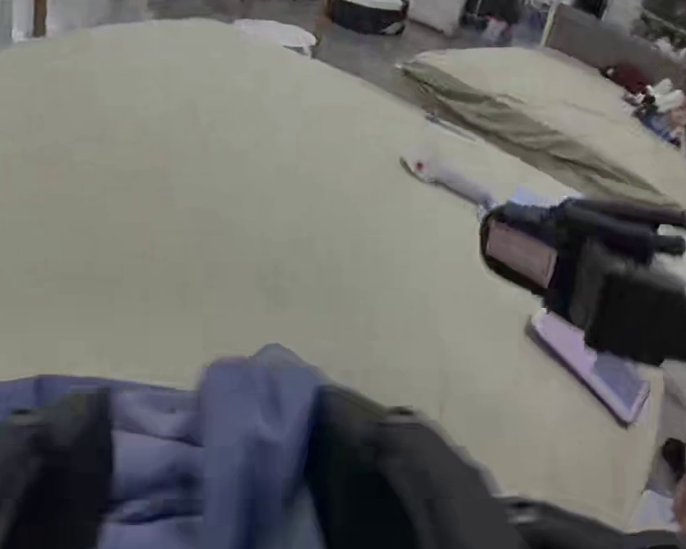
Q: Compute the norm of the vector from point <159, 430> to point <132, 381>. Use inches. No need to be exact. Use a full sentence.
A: The Euclidean distance from point <159, 430> to point <132, 381> measures 2 inches.
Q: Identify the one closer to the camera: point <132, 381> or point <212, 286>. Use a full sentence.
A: Of point <132, 381> and point <212, 286>, the camera is closer to point <132, 381>.
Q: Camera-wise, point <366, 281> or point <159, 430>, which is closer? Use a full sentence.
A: Looking at point <366, 281> and point <159, 430>, the camera sits closer to point <159, 430>.
